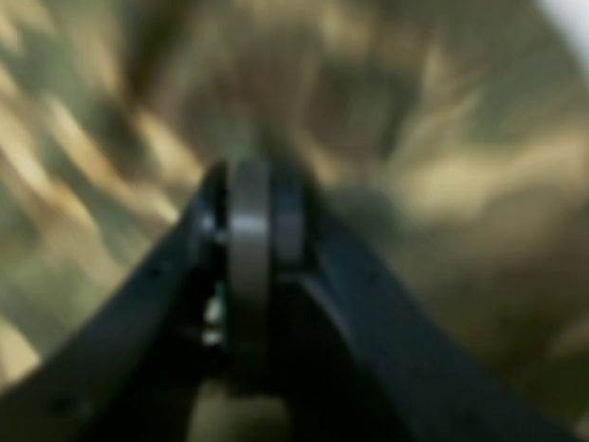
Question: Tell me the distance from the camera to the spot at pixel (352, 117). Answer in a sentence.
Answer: Looking through the camera, the spot at pixel (352, 117) is about 15.1 cm away.

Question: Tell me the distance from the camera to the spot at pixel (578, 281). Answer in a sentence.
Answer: Looking through the camera, the spot at pixel (578, 281) is about 13.7 cm away.

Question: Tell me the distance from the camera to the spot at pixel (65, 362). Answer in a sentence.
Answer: Looking through the camera, the spot at pixel (65, 362) is about 6.3 cm away.

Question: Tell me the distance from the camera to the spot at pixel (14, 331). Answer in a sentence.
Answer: Looking through the camera, the spot at pixel (14, 331) is about 14.1 cm away.

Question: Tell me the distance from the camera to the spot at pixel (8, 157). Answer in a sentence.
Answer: Looking through the camera, the spot at pixel (8, 157) is about 15.1 cm away.

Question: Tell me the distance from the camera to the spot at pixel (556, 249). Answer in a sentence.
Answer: Looking through the camera, the spot at pixel (556, 249) is about 13.8 cm away.

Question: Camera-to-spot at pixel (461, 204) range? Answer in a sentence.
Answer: Along the camera's viewing axis, the spot at pixel (461, 204) is 14.2 cm out.

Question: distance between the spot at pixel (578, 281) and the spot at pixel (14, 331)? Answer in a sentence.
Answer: Taking depth into account, the spot at pixel (578, 281) and the spot at pixel (14, 331) are 15.4 cm apart.

